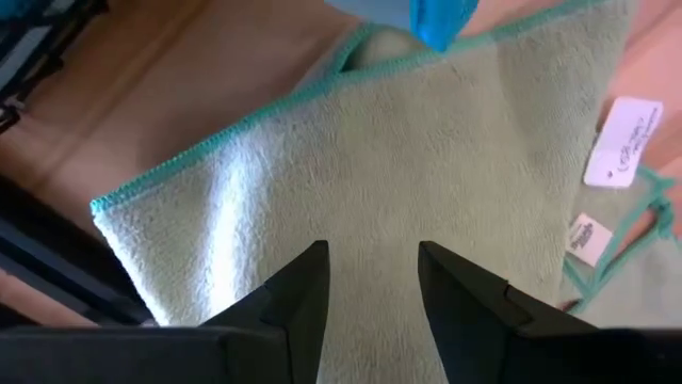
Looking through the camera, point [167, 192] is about 12.5 centimetres away.
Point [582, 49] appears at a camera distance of 15.2 centimetres.
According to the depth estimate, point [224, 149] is 12.5 centimetres from the camera.
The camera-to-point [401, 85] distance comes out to 14.2 centimetres.
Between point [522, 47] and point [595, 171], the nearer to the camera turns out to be point [522, 47].
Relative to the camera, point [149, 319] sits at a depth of 16.0 centimetres.
